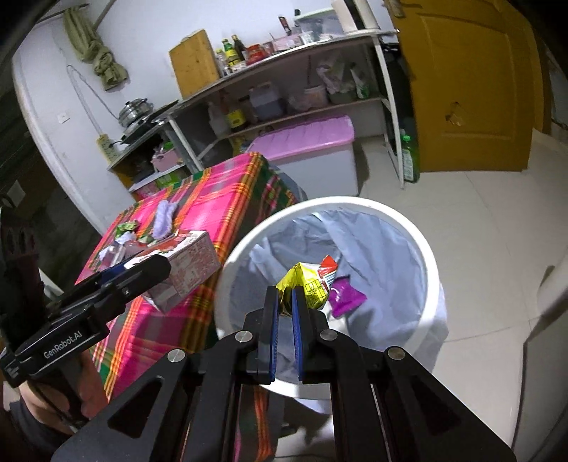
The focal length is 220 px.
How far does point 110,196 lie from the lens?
1191 mm

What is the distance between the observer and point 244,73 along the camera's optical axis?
2.446 feet

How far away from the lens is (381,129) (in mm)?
1121

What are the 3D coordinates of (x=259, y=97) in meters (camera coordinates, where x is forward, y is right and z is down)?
(1.004, -0.126, -0.766)

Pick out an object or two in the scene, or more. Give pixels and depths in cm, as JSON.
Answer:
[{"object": "purple wrapper", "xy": [345, 296], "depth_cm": 30.7}, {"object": "yellow snack wrapper", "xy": [307, 280], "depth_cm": 12.8}, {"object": "carton", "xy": [188, 261], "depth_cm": 16.3}]

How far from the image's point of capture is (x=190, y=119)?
3.391ft

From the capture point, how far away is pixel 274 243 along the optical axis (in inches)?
12.30

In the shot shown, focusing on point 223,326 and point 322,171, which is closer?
point 223,326

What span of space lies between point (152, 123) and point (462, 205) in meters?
1.625

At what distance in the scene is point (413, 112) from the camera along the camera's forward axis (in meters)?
0.774

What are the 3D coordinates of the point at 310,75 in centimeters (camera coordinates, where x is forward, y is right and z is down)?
(97.8, 15.8, -92.5)

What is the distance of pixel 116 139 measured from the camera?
3.829 feet

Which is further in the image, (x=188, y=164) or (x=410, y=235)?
(x=188, y=164)

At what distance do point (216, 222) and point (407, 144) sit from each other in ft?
2.942

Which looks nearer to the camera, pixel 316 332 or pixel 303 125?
pixel 316 332

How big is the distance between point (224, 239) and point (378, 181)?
3.205 ft

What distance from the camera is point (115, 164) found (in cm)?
115.0
